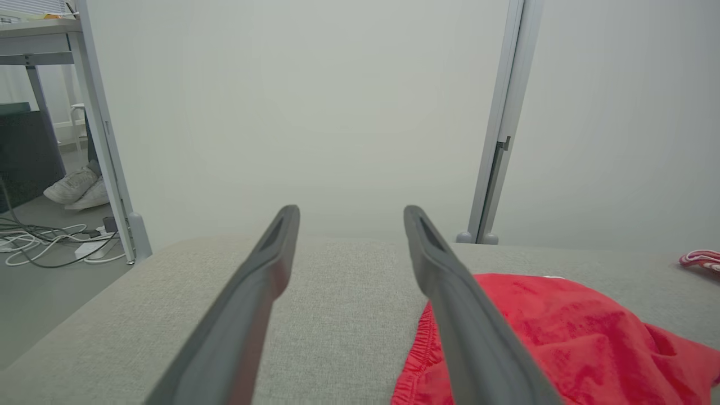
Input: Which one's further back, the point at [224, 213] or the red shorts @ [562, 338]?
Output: point at [224, 213]
